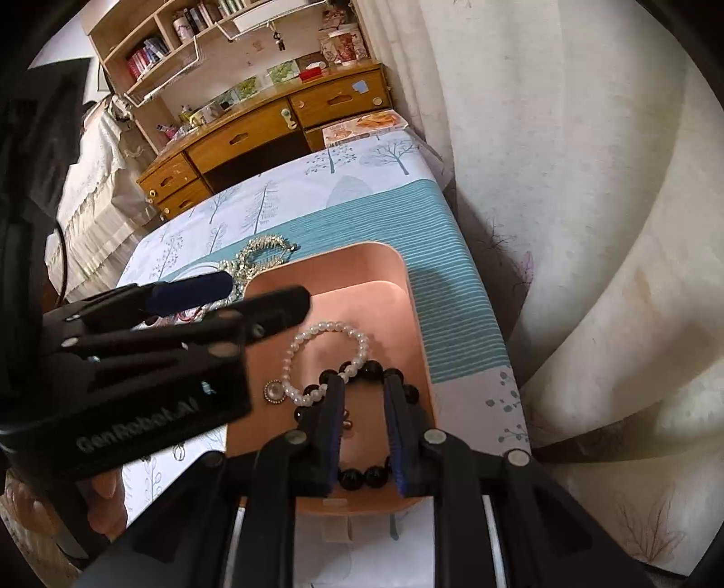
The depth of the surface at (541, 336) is 21.7 cm.
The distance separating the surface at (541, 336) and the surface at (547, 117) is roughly 20.1 cm.
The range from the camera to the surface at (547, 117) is 15.5 cm.
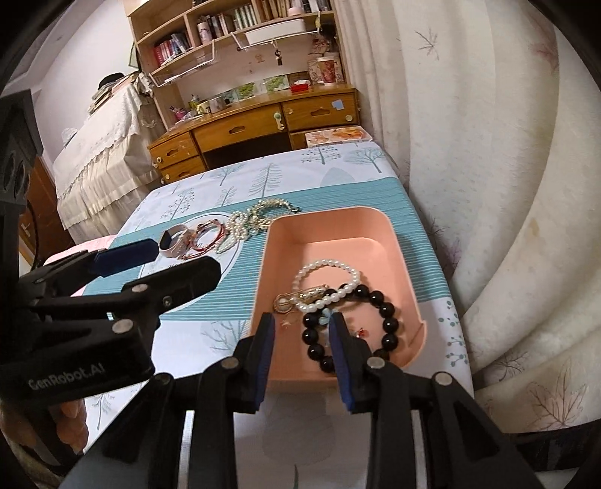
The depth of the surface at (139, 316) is 6.6 cm.
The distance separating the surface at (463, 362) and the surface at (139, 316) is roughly 22.6 cm.
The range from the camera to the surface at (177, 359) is 20.9 cm.
